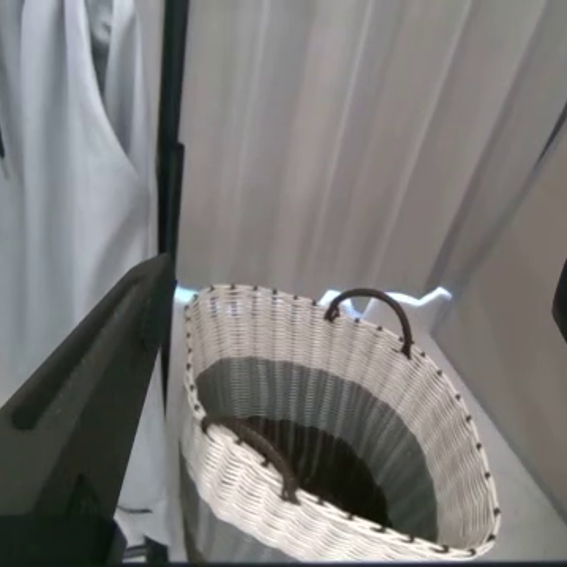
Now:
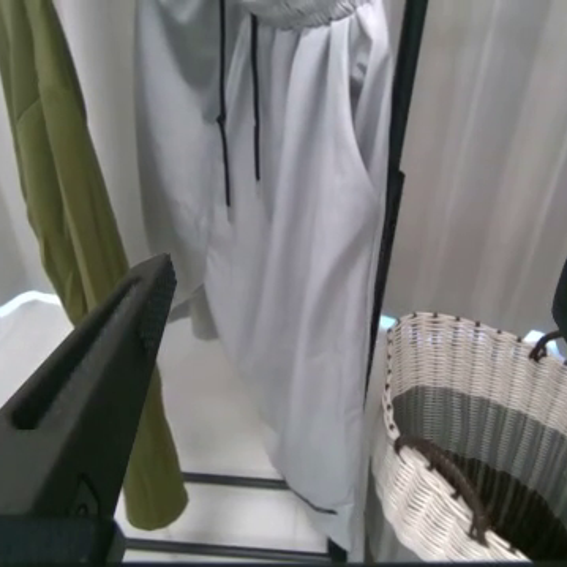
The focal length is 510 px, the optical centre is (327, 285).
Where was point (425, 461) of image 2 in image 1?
[233, 436]
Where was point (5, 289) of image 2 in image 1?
out of view
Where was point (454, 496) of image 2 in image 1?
[264, 464]
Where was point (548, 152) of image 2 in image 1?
[330, 119]
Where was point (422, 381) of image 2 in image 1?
[226, 353]
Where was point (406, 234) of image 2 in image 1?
[199, 203]
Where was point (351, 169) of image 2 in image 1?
[104, 146]
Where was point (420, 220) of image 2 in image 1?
[212, 188]
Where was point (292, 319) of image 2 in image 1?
[65, 314]
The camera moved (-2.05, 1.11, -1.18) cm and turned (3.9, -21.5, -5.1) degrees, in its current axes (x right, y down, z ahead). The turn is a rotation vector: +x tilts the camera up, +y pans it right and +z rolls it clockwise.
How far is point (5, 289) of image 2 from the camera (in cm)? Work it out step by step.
In image 1: out of view, so can't triangulate
Estimated depth ≈ 142.2 cm
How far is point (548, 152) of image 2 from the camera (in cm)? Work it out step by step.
In image 1: (330, 119)
Lens distortion: small
With the camera's turn undone = (330, 119) rotated by (-3.9, 21.5, 5.1) degrees = (544, 155)
Disparity in x = 544 - 548 = -4 px, too small to triangulate
Estimated depth ≈ 112.2 cm
